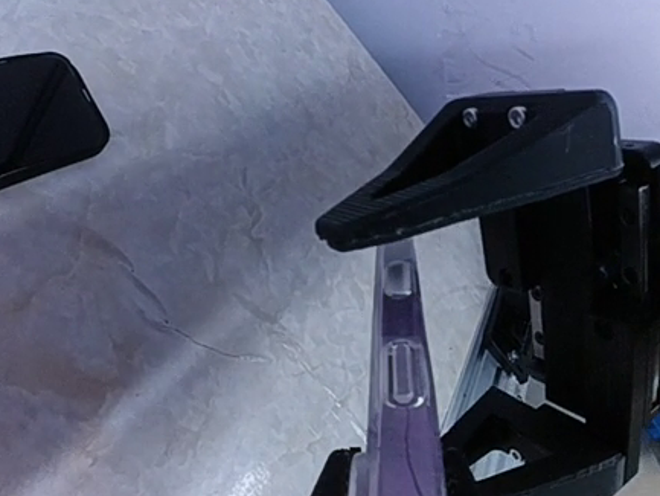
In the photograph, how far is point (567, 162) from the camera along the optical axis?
0.123 metres

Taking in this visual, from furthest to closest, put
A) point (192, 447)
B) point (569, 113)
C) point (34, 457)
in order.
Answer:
point (192, 447) → point (34, 457) → point (569, 113)

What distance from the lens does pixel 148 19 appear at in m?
0.387

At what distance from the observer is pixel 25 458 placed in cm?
19.7

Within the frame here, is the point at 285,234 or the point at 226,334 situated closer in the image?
the point at 226,334

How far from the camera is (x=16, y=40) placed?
0.285 meters

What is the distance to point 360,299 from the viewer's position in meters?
0.414

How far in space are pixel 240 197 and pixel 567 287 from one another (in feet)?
0.840

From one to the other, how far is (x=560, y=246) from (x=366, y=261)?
28.1cm

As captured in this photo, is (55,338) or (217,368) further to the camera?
(217,368)

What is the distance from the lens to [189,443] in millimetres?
259

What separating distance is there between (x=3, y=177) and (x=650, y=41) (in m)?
0.705

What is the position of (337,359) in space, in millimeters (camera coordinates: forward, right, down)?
(365, 5, 76)

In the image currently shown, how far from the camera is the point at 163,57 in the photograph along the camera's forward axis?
1.250 ft

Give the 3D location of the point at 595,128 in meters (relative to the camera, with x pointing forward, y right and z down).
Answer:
(0.121, 0.066, -0.029)

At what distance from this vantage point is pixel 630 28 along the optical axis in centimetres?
57.6

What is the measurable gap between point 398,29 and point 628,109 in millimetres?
339

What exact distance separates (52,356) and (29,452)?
48mm

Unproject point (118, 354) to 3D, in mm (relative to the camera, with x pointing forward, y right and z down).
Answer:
(255, -107, 55)

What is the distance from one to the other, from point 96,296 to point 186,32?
25.3 centimetres

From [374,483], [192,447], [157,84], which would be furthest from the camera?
[157,84]

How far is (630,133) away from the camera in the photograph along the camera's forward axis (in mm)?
637

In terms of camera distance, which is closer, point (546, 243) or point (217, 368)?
point (546, 243)
